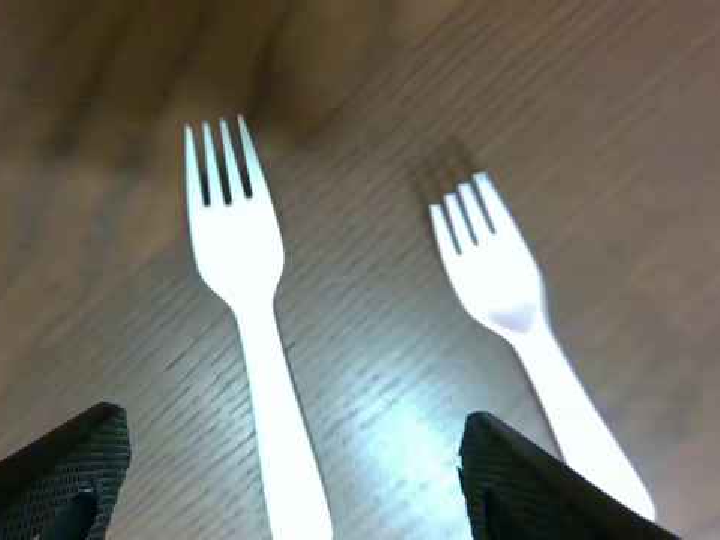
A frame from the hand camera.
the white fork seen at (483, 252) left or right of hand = right
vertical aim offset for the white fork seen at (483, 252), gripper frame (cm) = 1.2 up
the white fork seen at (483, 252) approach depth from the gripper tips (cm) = 6.9
